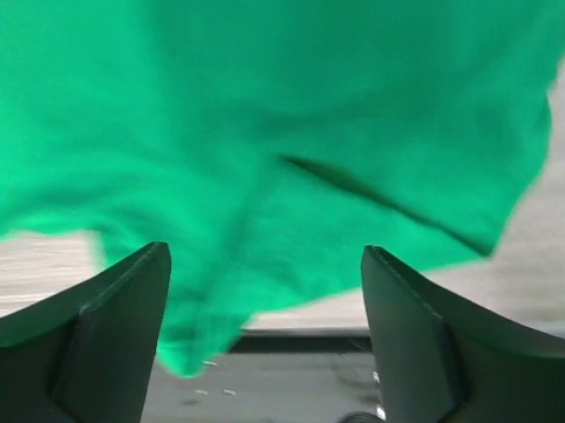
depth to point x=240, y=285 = 21.7 centimetres.
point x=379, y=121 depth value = 16.1 centimetres.
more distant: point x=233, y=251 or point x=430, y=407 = Point x=233, y=251.
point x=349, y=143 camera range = 16.8 centimetres.
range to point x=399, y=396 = 10.9 centimetres.
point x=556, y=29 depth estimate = 13.5 centimetres.
